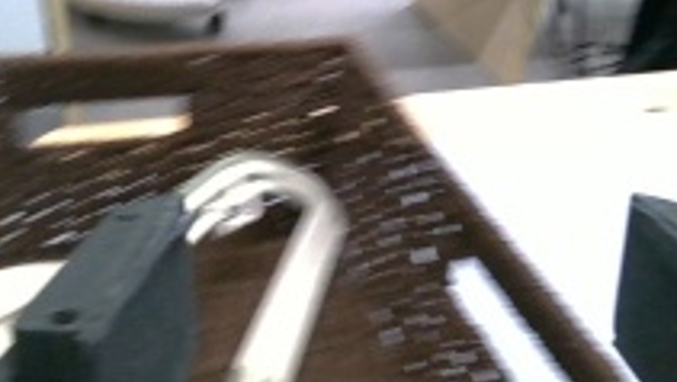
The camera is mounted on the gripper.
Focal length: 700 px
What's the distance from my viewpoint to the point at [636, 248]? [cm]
9.5 centimeters
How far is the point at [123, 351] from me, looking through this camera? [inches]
2.9 inches
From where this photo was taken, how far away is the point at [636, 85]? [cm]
69.6 centimeters
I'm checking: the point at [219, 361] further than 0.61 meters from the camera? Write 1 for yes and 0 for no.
0
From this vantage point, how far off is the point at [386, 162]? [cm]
33.7 centimeters
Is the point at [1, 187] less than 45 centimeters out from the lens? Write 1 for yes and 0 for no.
1
